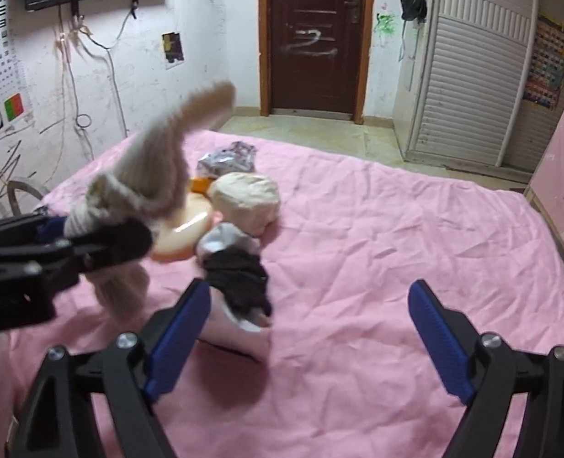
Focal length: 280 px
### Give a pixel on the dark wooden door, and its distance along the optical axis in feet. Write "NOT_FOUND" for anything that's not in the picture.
(315, 15), 5.7 feet

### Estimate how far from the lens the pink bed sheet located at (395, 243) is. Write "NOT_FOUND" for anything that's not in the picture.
around 0.7 feet

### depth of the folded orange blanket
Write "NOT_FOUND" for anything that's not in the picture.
NOT_FOUND

